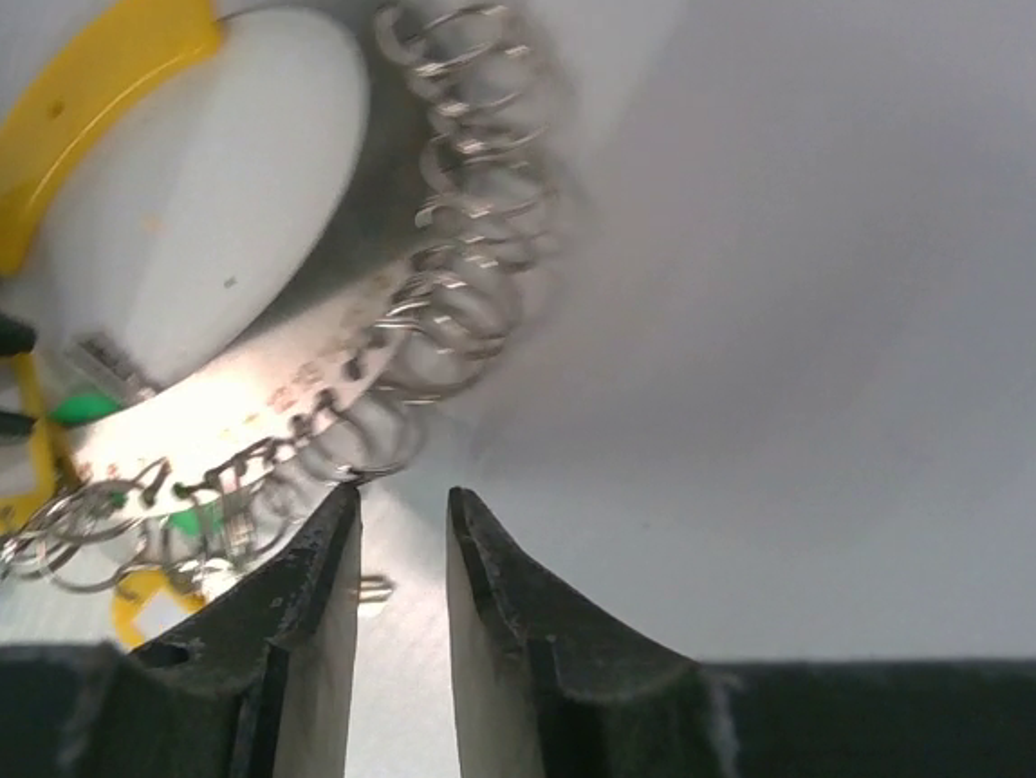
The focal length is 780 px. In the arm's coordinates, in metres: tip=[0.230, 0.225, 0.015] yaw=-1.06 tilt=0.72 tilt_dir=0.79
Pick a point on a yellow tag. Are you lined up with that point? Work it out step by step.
Yellow tag: pixel (152, 37)
Spot straight below the gripper: (414, 485)
Error right in the picture ≈ -0.054 m
Error up in the picture ≈ 0.088 m
Picture right, in the arm's axes = (cos(yaw), sin(yaw)) = (cos(-1.06), sin(-1.06)) = (0.489, -0.872)
Picture up, in the arm's axes = (-sin(yaw), cos(yaw)) = (0.872, 0.489)
Move = error right · picture right + error up · picture up = -0.054 · (0.489, -0.872) + 0.088 · (0.872, 0.489) = (0.050, 0.090) m
New position = tip + move = (0.230, 0.225) + (0.050, 0.090) = (0.280, 0.315) m
Distance to move = √(0.050² + 0.090²) = 0.103 m
Lined up (within 0.02 m)? 0.103 ≥ 0.02, so no
